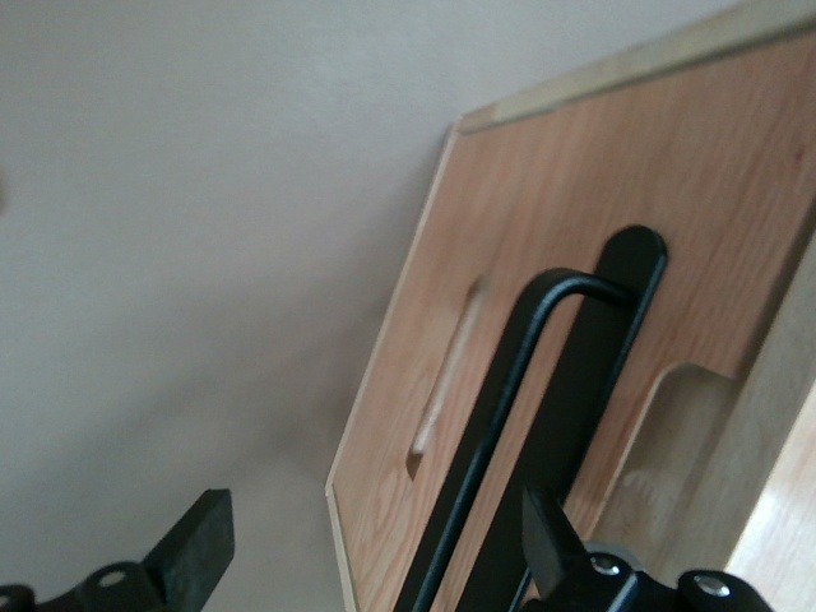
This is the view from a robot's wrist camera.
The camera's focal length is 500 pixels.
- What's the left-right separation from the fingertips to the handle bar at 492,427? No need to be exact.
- Right by 4 centimetres.
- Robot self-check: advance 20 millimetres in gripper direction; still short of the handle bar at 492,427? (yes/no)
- No.
